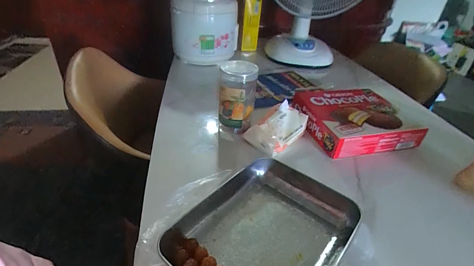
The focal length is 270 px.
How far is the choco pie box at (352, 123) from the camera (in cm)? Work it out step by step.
Edges: (307, 132), (428, 128)
Real size ≈ 30.8 cm
Size in the image = √((428 − 307)² + (132 − 128)²) = 121 px
Distance from the camera = focal length × real size / size in the image = 270 × 30.8 / 121 = 68.7 cm
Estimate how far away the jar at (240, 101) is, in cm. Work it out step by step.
Edges: (239, 60), (236, 133)
Real size ≈ 16.9 cm
Size in the image = √((239 − 236)² + (133 − 60)²) = 73 px
Distance from the camera = focal length × real size / size in the image = 270 × 16.9 / 73 = 62.5 cm
